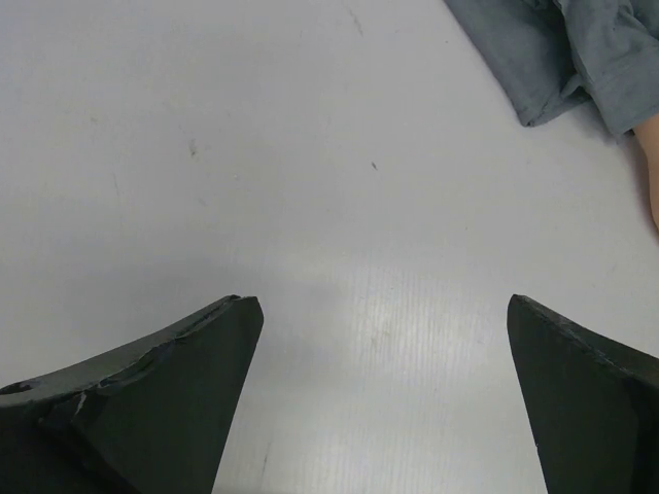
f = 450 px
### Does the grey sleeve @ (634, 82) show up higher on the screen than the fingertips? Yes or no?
Yes

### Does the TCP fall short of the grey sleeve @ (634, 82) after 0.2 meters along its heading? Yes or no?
Yes

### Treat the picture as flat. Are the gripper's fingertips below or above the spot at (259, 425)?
Above

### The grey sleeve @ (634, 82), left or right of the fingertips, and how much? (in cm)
20.0 to the right

